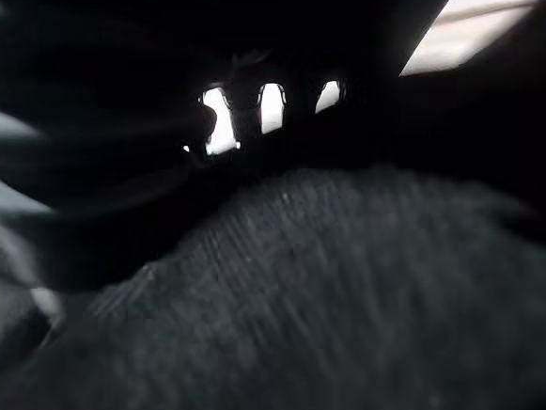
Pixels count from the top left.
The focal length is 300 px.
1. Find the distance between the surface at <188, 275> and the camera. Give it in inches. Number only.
2.6
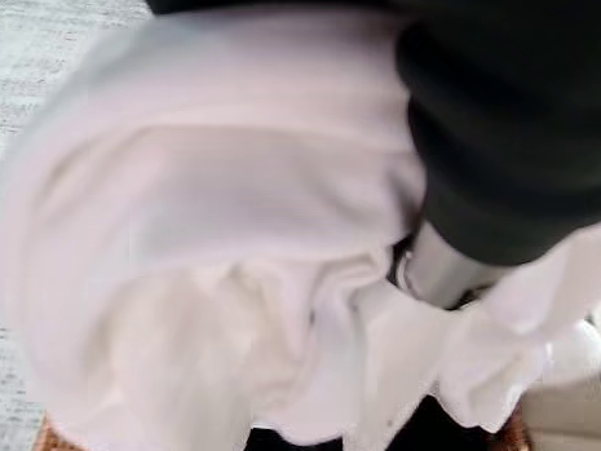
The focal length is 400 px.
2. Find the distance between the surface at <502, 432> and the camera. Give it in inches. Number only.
14.2
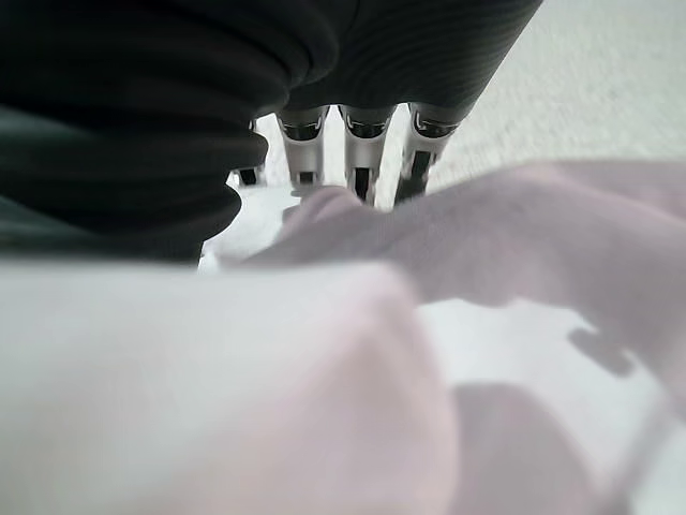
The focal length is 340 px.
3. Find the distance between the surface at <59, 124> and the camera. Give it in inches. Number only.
1.8
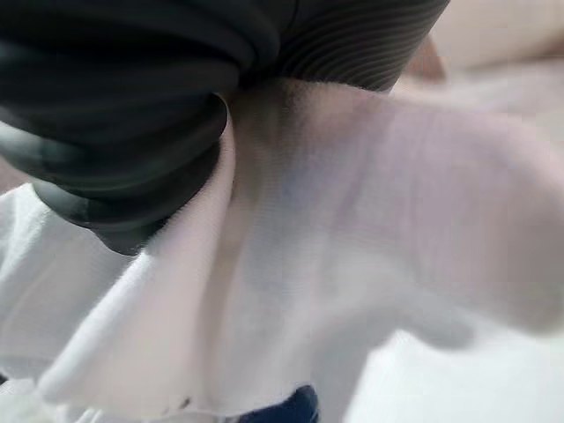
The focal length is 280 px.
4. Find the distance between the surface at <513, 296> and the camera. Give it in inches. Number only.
3.7
